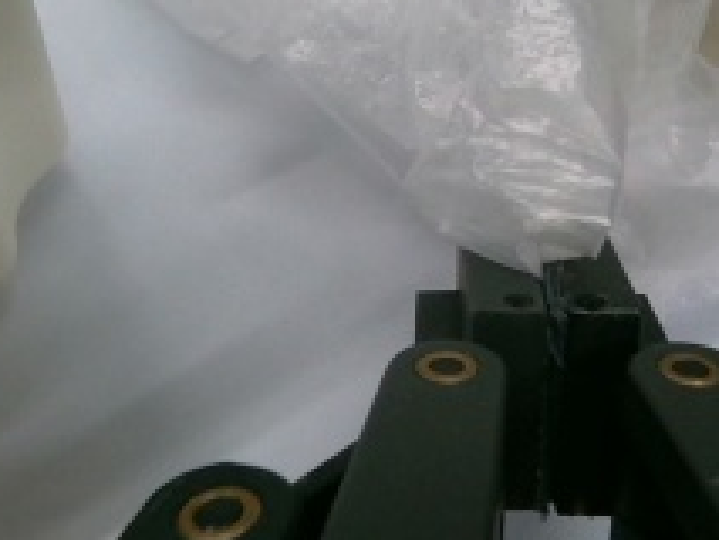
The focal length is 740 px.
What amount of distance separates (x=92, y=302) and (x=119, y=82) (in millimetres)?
42

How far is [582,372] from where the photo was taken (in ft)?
0.26

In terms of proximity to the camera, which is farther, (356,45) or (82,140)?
(82,140)

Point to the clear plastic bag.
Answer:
(528,42)

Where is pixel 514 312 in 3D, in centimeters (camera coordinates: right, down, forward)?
(1.7, 0.5, 8.0)

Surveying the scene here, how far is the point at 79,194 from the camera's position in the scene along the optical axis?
0.12 m

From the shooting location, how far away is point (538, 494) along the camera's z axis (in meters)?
0.08

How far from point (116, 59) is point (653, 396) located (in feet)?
0.36

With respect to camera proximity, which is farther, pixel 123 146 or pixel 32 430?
pixel 123 146

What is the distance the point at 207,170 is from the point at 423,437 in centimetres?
7.5

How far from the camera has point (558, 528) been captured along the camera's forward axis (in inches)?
3.48

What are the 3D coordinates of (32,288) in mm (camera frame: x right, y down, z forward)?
(-47, 3, 113)

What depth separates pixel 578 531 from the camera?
88 mm

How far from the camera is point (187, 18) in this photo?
0.437 feet

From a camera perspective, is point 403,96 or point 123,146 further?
point 123,146

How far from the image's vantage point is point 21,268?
11.4cm

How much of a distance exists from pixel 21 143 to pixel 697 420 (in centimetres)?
9.1

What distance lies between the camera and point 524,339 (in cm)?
8.0
